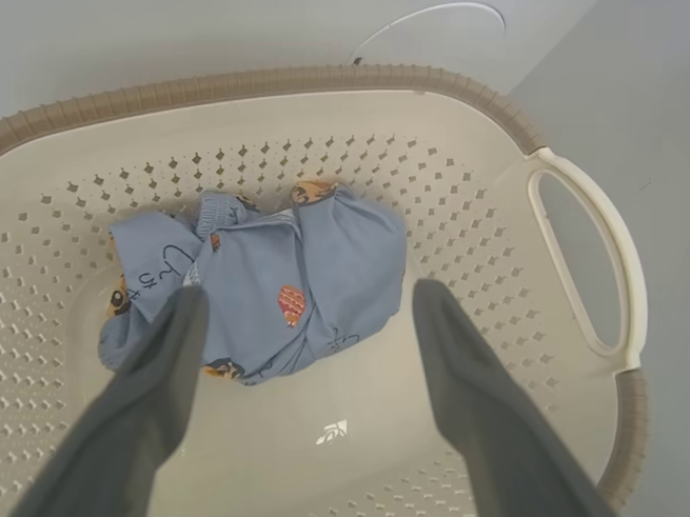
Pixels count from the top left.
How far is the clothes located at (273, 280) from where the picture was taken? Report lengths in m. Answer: Approximately 0.279 meters
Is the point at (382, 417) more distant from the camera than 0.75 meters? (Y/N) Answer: N
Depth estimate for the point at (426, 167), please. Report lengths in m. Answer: Approximately 0.300 meters
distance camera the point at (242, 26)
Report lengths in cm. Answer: Approximately 24.6 centimeters
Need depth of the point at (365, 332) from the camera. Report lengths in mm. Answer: Approximately 320 millimeters
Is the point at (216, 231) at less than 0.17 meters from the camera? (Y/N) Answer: N
